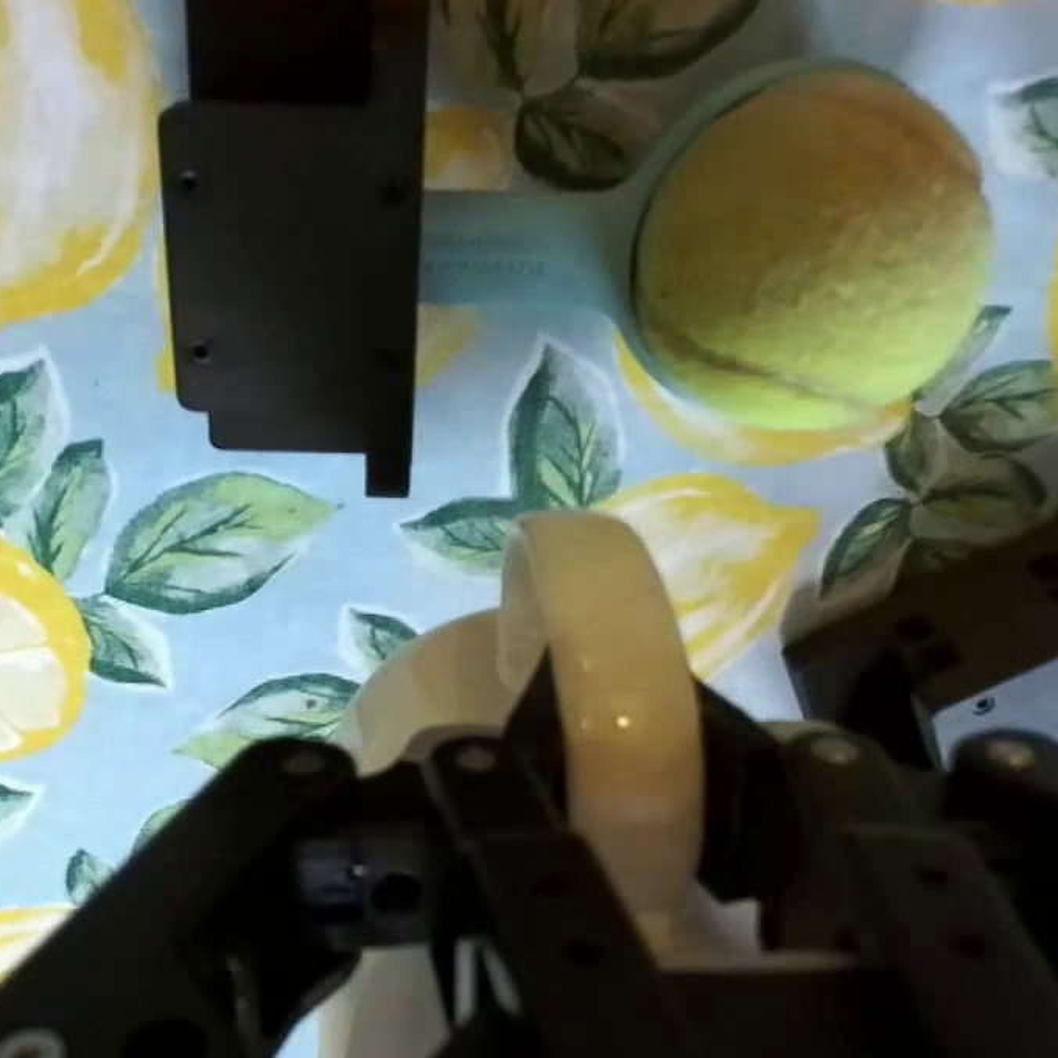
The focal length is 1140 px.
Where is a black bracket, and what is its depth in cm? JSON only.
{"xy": [294, 280], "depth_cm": 20.9}
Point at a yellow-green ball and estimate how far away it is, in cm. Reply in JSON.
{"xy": [816, 251], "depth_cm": 19.8}
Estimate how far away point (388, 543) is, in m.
0.295
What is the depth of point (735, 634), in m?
0.319
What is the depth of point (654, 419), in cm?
28.5
